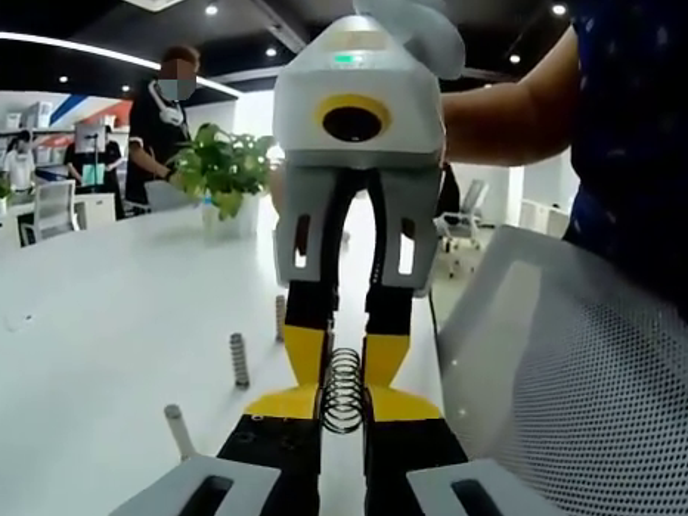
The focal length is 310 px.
Report the depth value at the plain pin at x=177, y=431. Give it in inches. Digits only.
Answer:
6.5
If you measured from the camera, would the ribbed pin at x=238, y=358 or the spot at pixel x=322, y=336 be closer?
Answer:
spot at pixel x=322, y=336
Which is at a greater distance from the camera, the spot at pixel x=595, y=338 or the spot at pixel x=350, y=148?
Answer:
spot at pixel x=595, y=338
